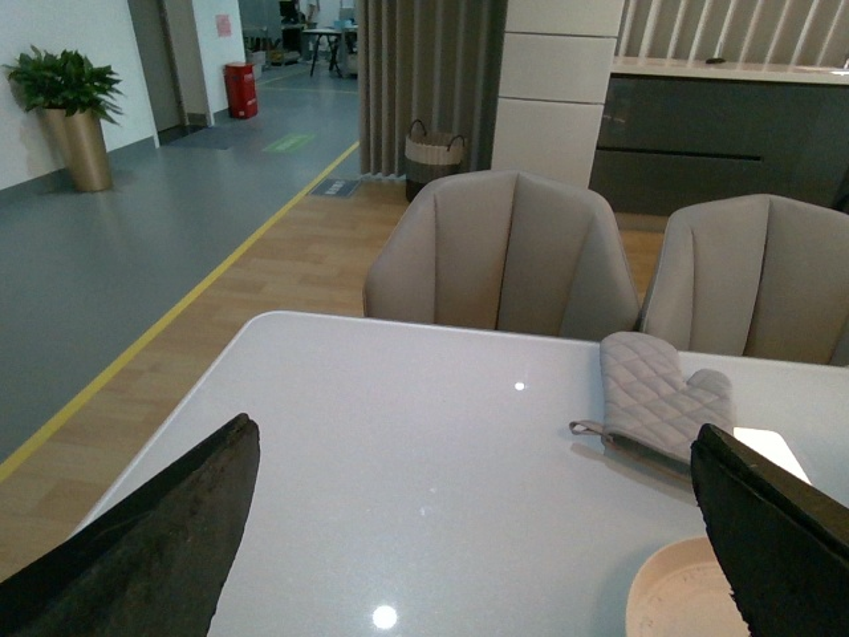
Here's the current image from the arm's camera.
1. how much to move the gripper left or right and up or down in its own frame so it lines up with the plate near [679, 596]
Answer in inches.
7.8 to the right, then 13.0 down
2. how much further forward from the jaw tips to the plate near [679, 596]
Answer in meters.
0.179
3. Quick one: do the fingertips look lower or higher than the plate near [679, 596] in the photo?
higher
